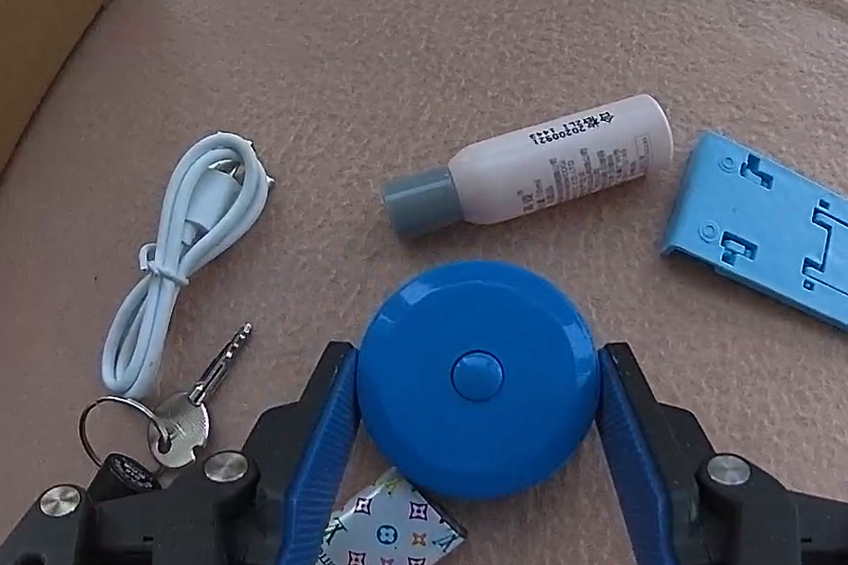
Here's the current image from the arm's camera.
Query: Is the lotion bottle over 0.04 meters across? Reply YES or NO.
Result: NO
Query: Going by the photo, to move the blue phone stand located at (795, 234) to where the blue round tape measure is, would you go right or left?
Result: left
Query: Given that the lotion bottle won't move, must the blue phone stand located at (795, 234) go left or right to reach it?
Result: left
Query: To put the blue round tape measure at the blue phone stand located at (795, 234), which way in the frame must it move? Answer with up or down.
Result: up
Query: is the blue round tape measure down or up from the lotion bottle in the photo? one word answer
Result: down
